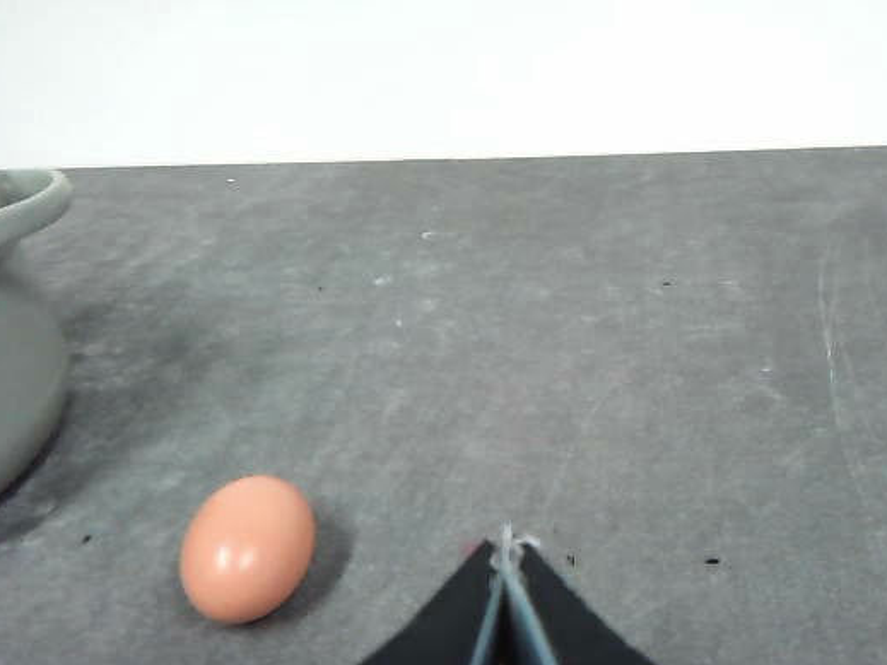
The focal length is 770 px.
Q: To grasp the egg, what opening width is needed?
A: The egg measures 5.3 cm across.
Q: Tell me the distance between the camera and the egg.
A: The egg has a depth from the camera of 25.9 cm.
